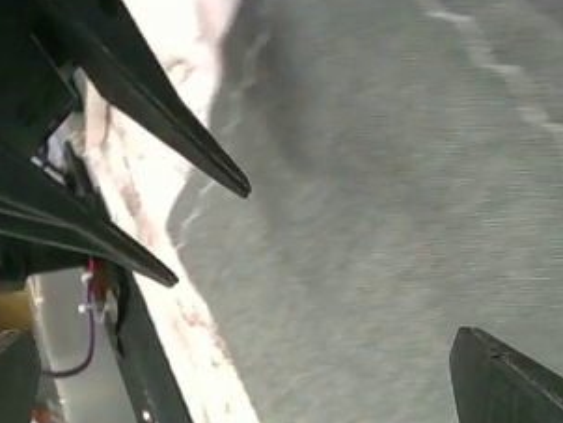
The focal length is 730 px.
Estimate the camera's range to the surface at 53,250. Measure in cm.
64.7
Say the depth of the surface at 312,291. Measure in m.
0.302
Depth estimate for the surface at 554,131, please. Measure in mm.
177
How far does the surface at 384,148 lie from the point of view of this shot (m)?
0.242
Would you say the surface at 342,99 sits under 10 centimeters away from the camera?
no
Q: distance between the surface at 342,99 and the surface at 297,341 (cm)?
11.5
